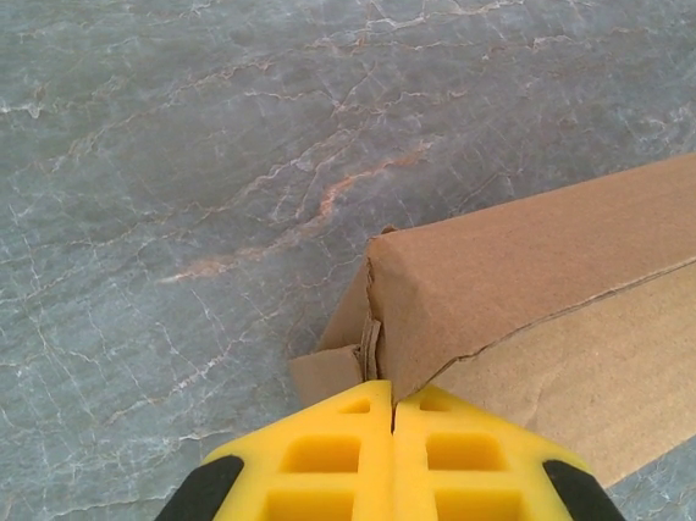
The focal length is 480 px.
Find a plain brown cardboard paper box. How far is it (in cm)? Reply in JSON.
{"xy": [672, 325], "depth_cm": 14.7}
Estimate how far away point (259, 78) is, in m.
0.296
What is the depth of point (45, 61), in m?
0.262
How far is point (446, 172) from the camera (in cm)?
31.6
